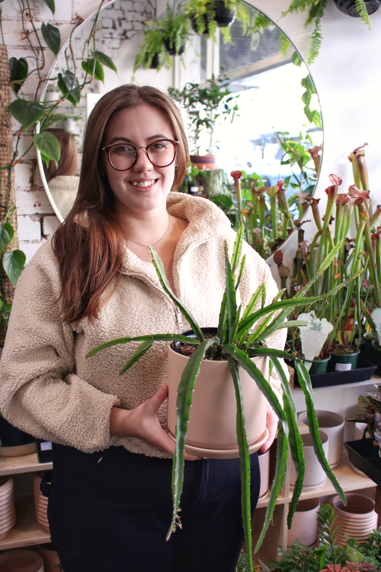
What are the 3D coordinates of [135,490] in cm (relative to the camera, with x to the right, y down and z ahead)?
(-11, 42, 88)

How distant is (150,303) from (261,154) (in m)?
1.16

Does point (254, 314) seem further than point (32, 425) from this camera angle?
No

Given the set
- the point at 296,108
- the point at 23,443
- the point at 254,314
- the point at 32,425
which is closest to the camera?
the point at 254,314

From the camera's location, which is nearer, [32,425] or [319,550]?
[32,425]

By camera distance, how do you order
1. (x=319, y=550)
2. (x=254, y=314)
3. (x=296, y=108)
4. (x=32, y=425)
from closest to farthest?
(x=254, y=314), (x=32, y=425), (x=319, y=550), (x=296, y=108)

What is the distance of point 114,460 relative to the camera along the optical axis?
90 centimetres

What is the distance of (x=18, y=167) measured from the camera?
1.55m

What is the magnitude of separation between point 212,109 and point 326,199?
24.4 inches

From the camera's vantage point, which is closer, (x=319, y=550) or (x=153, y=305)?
(x=153, y=305)

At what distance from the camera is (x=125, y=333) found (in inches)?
34.4

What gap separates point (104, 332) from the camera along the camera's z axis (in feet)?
2.85

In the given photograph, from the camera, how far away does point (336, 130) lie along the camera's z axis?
1.83m

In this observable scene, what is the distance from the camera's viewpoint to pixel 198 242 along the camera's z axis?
990 millimetres

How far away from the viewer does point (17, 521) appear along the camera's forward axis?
1.61 meters

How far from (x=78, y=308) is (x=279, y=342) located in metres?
0.47

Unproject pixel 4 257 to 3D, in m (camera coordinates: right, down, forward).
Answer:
(-0.62, -0.09, 1.43)

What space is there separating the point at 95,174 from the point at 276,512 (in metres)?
1.37

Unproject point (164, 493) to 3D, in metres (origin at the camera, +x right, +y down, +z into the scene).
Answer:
(-0.05, 0.42, 0.87)

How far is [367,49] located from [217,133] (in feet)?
2.40

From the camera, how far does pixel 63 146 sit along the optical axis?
5.16ft

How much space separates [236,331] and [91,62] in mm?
1308

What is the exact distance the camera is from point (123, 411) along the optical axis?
0.85m
